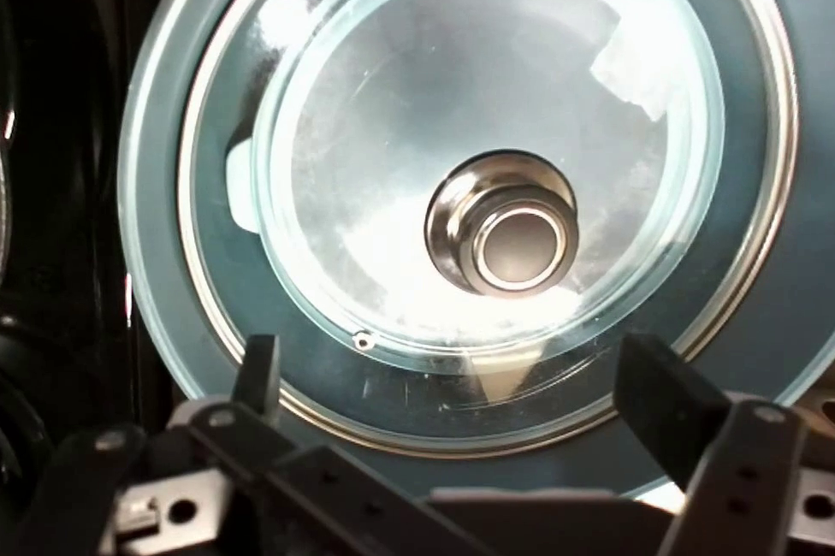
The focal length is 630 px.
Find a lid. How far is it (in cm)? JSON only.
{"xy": [463, 205], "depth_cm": 24.0}
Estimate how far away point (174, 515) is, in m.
0.11
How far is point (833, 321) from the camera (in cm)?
26.0
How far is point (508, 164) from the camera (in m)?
0.24
